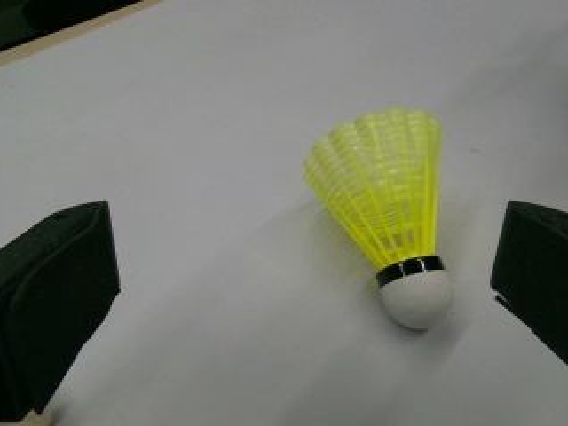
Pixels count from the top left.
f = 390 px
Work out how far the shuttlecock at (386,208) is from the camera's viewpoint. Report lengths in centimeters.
15.3 cm

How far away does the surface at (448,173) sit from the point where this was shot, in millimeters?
219 mm

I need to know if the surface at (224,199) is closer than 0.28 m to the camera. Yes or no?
yes

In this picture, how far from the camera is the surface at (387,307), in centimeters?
15.1 cm

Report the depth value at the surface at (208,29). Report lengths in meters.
0.373 m

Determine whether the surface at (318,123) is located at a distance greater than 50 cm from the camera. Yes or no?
no

